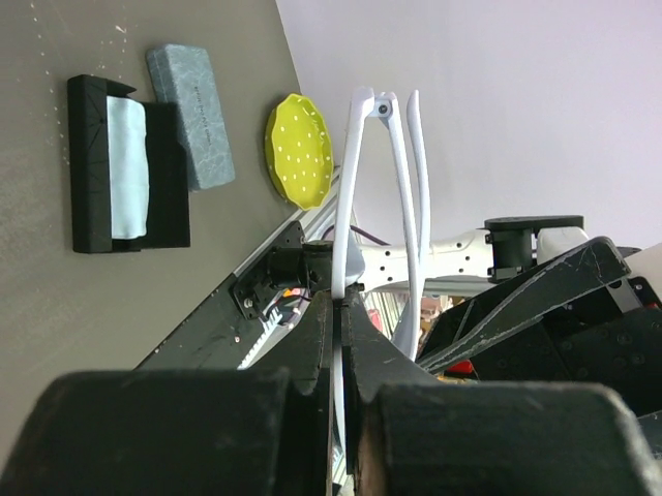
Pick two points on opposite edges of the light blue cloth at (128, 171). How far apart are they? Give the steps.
True span ≈ 14.3 cm
Edges: (125, 98), (131, 239)
Span in the image = √((131 - 125)² + (239 - 98)²) = 141 px
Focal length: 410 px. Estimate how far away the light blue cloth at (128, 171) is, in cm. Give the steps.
Distance = focal length × true span / span in the image = 410 × 14.3 / 141 = 41.6 cm
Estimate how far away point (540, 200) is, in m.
0.725
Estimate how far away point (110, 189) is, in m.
0.406
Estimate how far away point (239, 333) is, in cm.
57.1
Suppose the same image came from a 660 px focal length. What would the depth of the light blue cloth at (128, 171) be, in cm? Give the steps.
Distance = focal length × true span / span in the image = 660 × 14.3 / 141 = 66.9 cm
